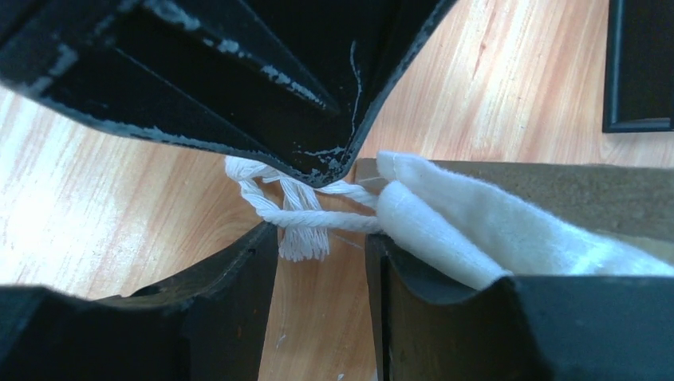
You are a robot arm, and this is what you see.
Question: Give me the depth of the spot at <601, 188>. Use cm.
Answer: About 6.2 cm

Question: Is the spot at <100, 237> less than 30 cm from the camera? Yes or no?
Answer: Yes

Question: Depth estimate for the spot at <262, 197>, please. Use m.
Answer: About 0.148 m

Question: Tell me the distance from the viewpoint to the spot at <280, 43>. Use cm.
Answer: About 5.9 cm

